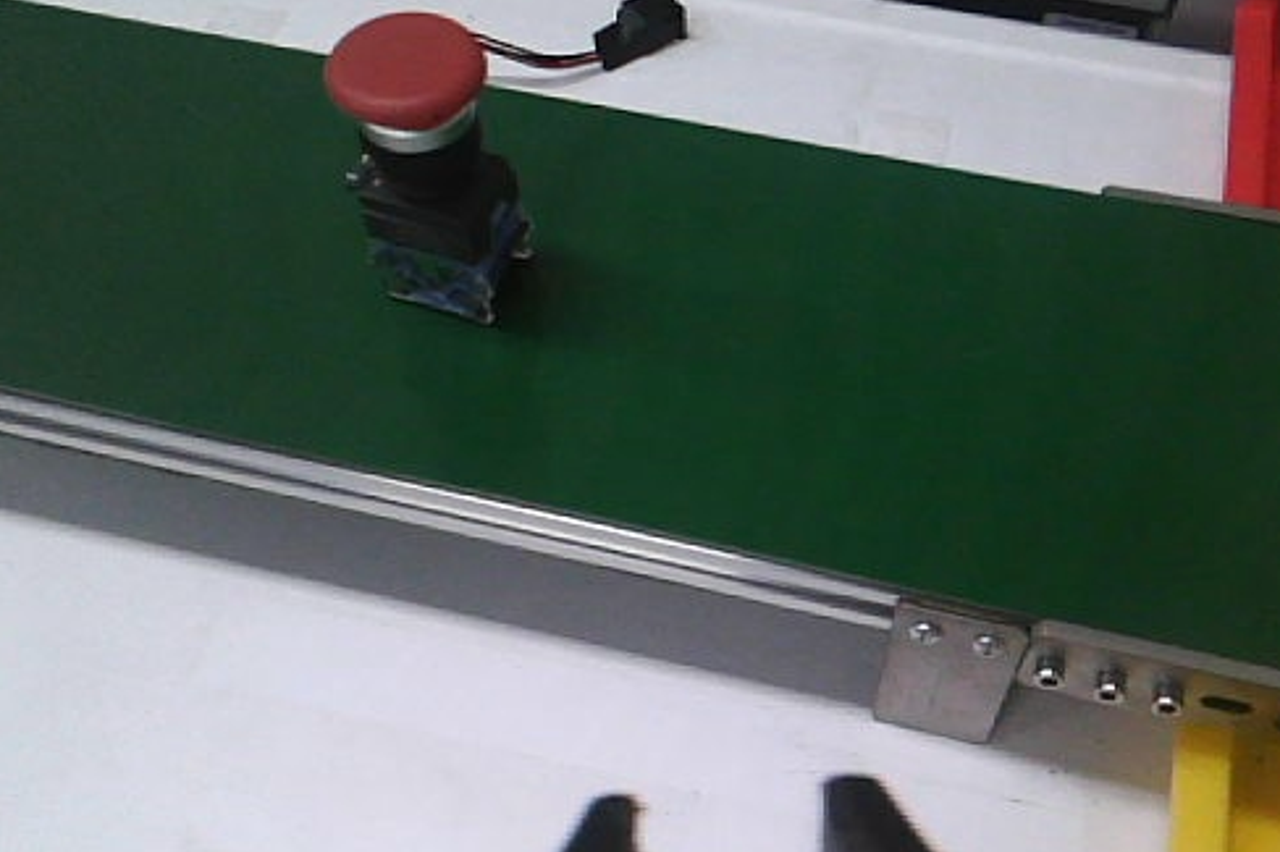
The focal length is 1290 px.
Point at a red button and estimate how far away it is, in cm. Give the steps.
Position in the image: (407, 72)
Edge pixels: (326, 72), (483, 72)
Size in pixels = 483 − 326 = 157 px
Real size ≈ 3.7 cm
Distance from the camera = focal length × real size ÷ size in pixels = 1290 × 3.7 ÷ 157 = 30.4 cm
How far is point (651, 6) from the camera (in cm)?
52.7
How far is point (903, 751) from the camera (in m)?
0.370
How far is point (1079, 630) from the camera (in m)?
0.310
